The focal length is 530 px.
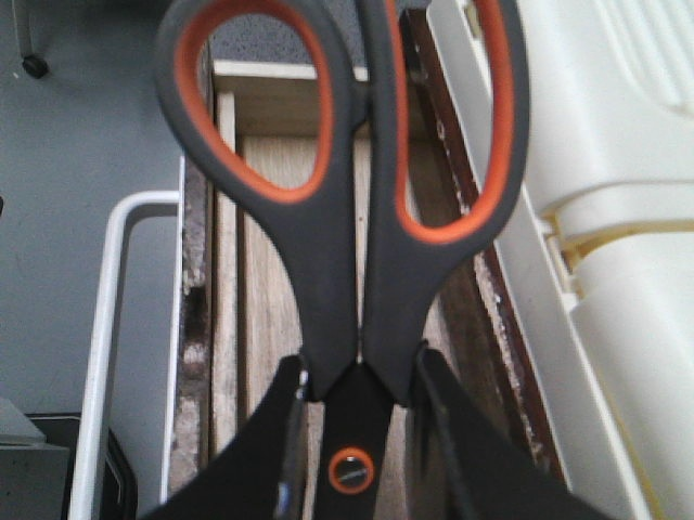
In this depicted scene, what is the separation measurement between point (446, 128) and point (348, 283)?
5.68 inches

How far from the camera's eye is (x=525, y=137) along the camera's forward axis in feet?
0.37

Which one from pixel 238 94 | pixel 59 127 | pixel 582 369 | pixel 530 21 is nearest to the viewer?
pixel 582 369

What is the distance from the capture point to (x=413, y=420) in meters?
0.10

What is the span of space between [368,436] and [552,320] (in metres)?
0.08

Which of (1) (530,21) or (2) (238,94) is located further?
(2) (238,94)

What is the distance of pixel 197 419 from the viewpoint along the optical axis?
17.5 centimetres

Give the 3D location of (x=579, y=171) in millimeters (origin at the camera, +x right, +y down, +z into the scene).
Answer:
(70, -24, 163)

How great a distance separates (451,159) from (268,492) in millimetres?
177

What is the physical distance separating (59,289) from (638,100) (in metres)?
1.35

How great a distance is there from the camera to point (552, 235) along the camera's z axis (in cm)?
17.4

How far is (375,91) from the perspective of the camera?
0.11m

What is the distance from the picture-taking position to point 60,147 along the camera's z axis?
1474 millimetres

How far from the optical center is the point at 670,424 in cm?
13.0

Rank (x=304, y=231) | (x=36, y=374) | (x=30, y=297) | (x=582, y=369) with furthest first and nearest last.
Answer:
(x=30, y=297)
(x=36, y=374)
(x=582, y=369)
(x=304, y=231)

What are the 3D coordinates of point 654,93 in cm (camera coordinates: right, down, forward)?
(10.4, -5.3, 18.3)

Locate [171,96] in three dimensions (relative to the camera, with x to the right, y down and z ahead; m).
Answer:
(-0.035, -0.029, 0.104)

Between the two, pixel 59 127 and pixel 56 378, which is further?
pixel 59 127

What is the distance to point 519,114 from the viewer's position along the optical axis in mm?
112

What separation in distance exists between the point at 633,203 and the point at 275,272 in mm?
174

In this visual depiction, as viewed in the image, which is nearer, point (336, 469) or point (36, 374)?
point (336, 469)

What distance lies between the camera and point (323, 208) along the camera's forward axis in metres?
0.11

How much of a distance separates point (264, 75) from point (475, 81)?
11.9 centimetres
